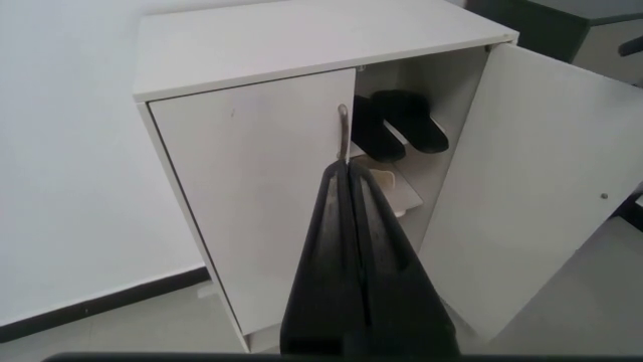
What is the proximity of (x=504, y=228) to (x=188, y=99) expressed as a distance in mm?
622

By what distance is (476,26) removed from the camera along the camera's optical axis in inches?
19.91

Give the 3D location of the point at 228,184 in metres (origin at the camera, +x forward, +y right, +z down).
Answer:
(0.471, -0.131, 0.000)

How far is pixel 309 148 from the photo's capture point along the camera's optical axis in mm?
489

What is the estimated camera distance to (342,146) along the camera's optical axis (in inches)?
19.76

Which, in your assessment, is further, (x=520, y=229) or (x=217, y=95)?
(x=520, y=229)

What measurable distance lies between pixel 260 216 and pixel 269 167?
0.102 metres

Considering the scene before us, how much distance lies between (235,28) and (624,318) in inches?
58.16

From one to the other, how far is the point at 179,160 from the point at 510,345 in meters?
1.124

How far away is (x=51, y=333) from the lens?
3.225 ft

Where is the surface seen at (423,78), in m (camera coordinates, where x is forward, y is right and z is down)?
(0.732, 0.230, -0.236)

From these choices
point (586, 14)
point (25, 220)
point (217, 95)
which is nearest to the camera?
point (217, 95)

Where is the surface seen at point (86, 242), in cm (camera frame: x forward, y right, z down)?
(84.6, -60.3, 15.0)

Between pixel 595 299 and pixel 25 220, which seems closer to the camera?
pixel 25 220

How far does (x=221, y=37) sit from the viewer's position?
0.454m

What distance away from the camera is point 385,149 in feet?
2.099

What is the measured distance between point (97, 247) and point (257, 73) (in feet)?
2.528

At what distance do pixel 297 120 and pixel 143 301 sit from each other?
36.74 inches

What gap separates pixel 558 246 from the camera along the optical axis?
0.581m

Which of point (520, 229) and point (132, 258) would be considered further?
point (132, 258)

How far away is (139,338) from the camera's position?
3.211 feet

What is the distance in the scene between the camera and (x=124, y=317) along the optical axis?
3.337 feet

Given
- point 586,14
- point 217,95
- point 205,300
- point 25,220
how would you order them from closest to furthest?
point 217,95 → point 586,14 → point 25,220 → point 205,300
